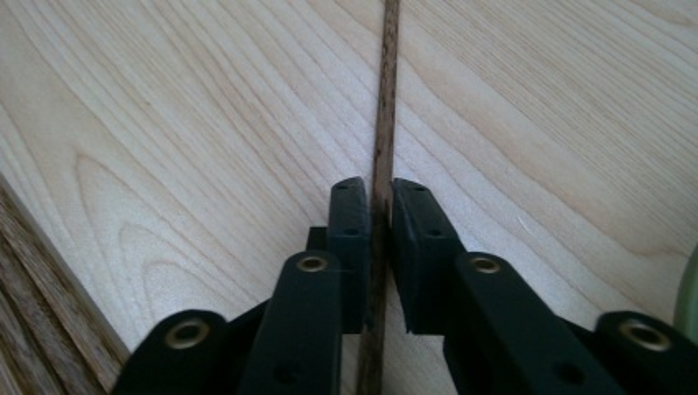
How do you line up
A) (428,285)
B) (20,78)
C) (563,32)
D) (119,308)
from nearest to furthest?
(428,285) < (119,308) < (20,78) < (563,32)

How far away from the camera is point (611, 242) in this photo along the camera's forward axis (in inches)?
4.55

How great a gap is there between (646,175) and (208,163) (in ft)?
0.497

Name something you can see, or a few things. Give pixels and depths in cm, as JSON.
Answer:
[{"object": "stick", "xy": [384, 99], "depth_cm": 13.1}]

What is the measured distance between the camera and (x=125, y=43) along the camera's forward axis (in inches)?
5.32

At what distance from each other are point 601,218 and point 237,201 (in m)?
0.120

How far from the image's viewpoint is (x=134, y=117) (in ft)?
0.406

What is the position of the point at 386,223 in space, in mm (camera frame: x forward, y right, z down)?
(98, 10, 7)

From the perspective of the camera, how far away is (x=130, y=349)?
9.8cm

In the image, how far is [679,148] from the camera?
130 mm

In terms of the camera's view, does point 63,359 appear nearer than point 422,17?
Yes

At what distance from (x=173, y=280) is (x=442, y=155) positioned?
9.4 cm

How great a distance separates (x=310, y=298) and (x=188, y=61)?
113mm

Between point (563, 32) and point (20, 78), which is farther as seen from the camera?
point (563, 32)

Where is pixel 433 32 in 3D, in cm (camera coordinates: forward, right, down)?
(14.4, 3.4, -6.7)

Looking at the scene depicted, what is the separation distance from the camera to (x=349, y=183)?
0.097m

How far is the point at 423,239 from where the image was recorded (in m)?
0.074

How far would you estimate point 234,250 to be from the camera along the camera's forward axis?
0.109m
